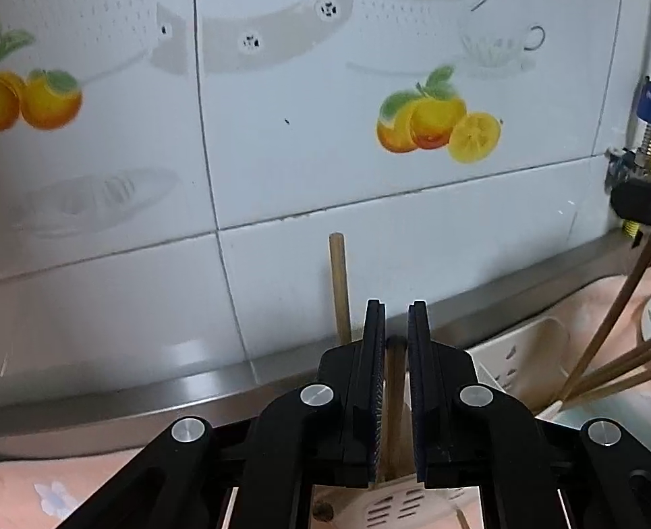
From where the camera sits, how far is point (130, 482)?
6.1cm

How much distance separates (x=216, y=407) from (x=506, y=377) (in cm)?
21.6

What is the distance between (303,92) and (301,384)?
0.648 feet

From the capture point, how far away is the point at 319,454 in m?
0.07

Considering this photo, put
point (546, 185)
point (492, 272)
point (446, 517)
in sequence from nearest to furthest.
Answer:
1. point (446, 517)
2. point (546, 185)
3. point (492, 272)

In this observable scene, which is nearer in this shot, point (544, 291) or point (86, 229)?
point (86, 229)

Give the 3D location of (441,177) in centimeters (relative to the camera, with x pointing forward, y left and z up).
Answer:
(26.8, -7.8, 5.9)

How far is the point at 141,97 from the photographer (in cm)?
17.6

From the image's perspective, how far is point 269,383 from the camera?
0.28 metres

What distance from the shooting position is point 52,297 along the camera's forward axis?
0.705 ft

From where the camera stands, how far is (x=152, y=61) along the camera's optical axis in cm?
16.8

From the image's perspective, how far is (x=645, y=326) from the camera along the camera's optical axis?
0.39 meters

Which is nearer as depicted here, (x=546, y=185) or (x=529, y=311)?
(x=546, y=185)

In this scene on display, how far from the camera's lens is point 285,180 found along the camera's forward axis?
23.0 cm

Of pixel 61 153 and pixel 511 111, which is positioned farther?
pixel 511 111

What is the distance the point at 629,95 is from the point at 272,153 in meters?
0.34

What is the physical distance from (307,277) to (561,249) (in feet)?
0.90

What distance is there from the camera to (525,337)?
276mm

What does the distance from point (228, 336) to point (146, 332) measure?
0.187 ft

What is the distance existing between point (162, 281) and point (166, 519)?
0.654ft

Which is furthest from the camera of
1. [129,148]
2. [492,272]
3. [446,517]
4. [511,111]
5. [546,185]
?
[492,272]

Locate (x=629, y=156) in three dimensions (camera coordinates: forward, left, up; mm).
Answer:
(324, -302, 101)

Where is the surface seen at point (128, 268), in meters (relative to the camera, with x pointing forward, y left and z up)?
(0.225, 0.116, -0.006)
